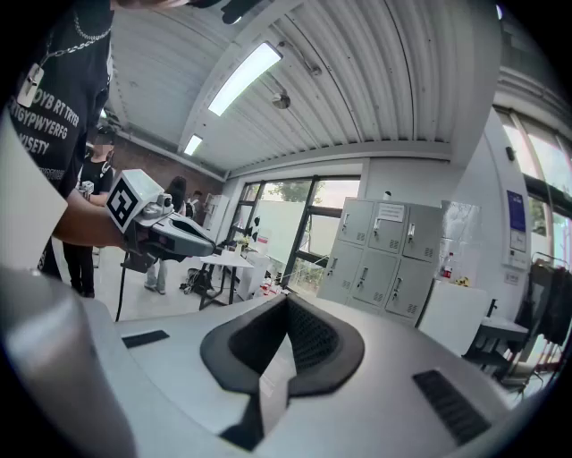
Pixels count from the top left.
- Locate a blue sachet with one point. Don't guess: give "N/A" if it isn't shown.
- N/A
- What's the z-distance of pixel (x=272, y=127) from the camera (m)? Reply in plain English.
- Pixel (x=272, y=127) sits 1.96m from the camera.
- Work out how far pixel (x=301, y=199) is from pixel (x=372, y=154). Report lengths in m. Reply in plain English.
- As the crow flies, pixel (x=301, y=199) to pixel (x=372, y=154) is 1.52m.
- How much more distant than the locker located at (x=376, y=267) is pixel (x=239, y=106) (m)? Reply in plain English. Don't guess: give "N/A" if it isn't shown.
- With the locker located at (x=376, y=267) set to zero depth, pixel (x=239, y=106) sits at 0.60m.
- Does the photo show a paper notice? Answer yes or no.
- yes
